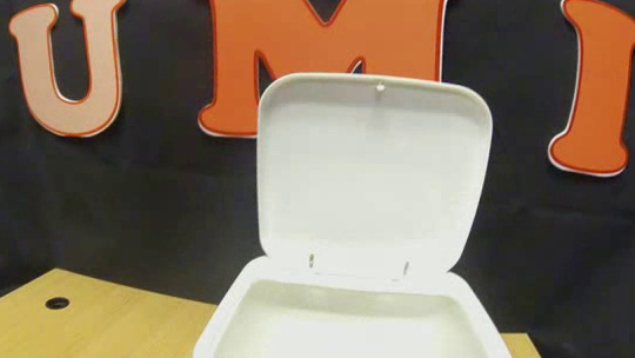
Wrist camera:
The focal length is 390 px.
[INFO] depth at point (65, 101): 520 mm
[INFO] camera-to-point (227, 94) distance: 494 mm
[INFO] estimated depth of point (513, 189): 496 mm
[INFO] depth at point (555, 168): 478 mm
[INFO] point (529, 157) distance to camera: 480 mm
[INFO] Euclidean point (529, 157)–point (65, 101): 733 mm
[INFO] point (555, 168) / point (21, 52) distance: 906 mm
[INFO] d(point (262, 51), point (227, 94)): 84 mm
